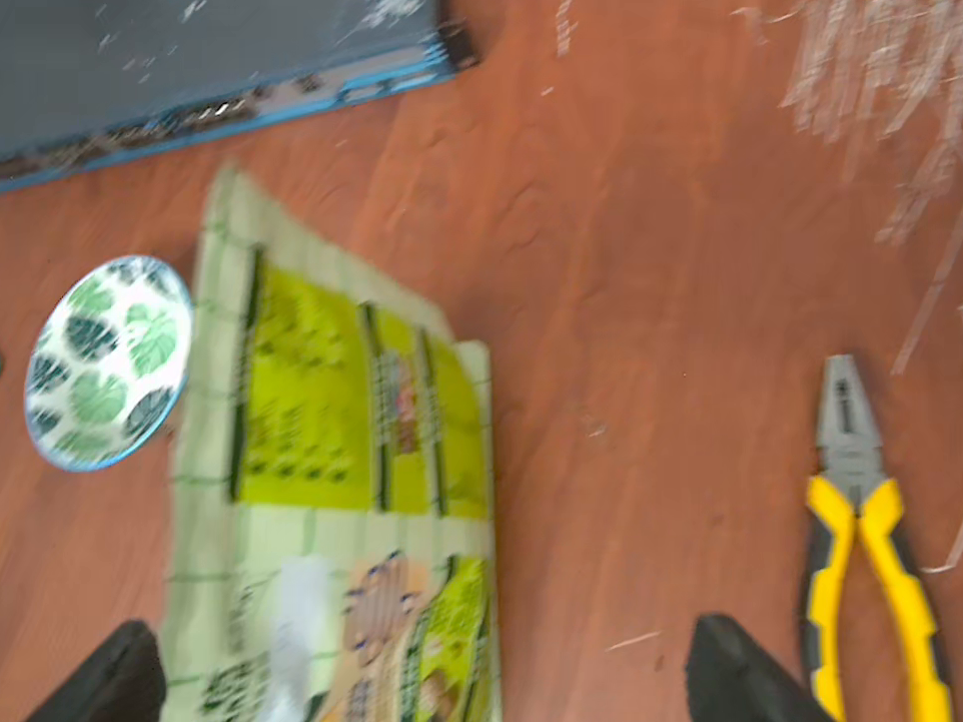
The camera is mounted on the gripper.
Input: Does the small white leaf-print ceramic bowl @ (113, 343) appear on the left or right relative to the tool tip?
Output: Left
Input: Along the approach direction, how far must the gripper still advance to reach the small white leaf-print ceramic bowl? Answer in inches.
Output: Approx. 12.9 inches
